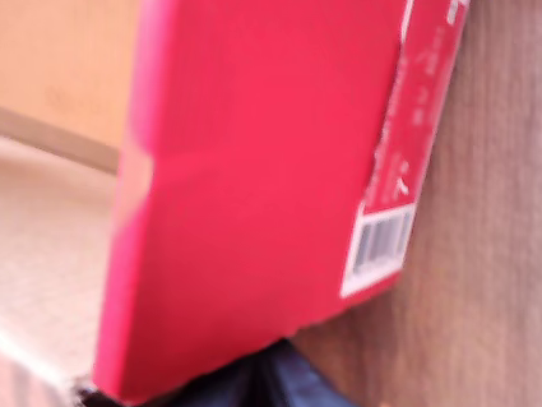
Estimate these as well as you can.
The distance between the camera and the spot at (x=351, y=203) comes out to 4.8 in.
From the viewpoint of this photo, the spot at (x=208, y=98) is 3.1 in away.
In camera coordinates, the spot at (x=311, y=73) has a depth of 3.8 in.
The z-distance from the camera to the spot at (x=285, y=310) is 4.4 in.
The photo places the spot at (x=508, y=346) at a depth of 6.2 in.
